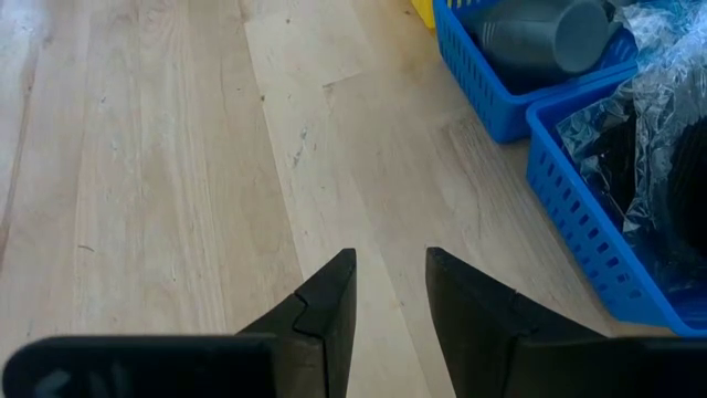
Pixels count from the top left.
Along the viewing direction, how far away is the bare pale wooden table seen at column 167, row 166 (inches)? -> 9.8
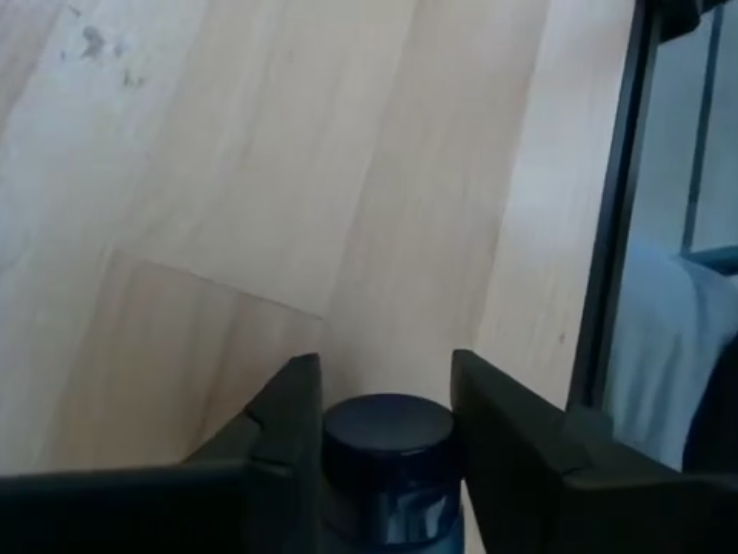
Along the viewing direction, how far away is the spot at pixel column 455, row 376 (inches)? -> 3.9
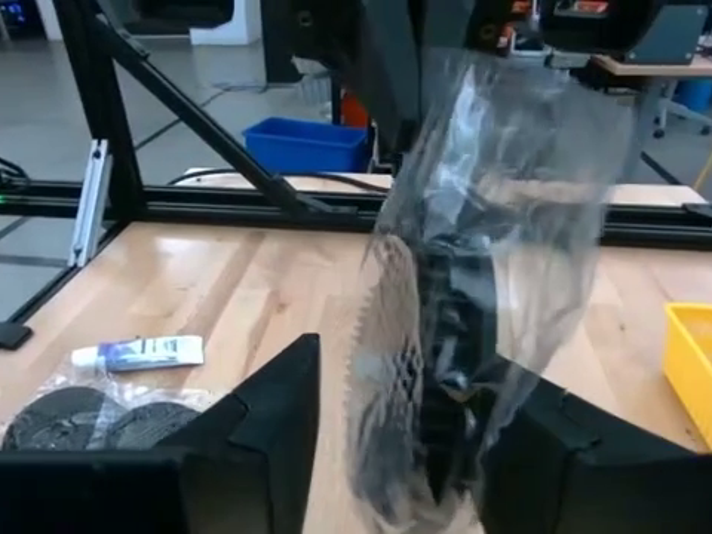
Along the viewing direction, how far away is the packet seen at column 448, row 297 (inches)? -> 3.0
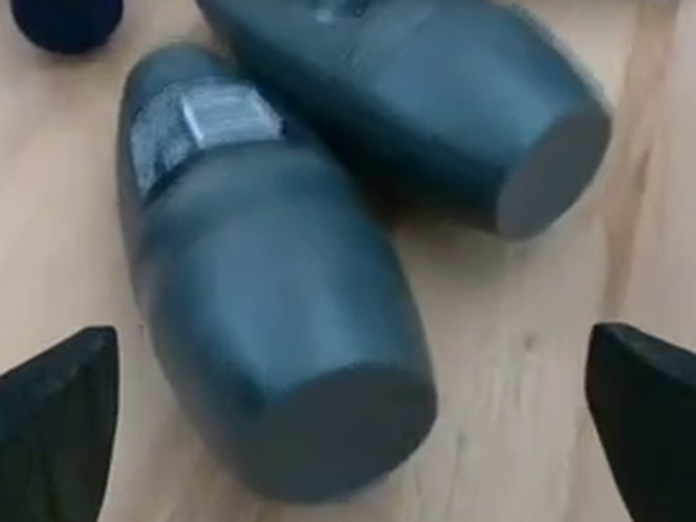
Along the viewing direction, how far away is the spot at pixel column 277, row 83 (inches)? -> 6.9
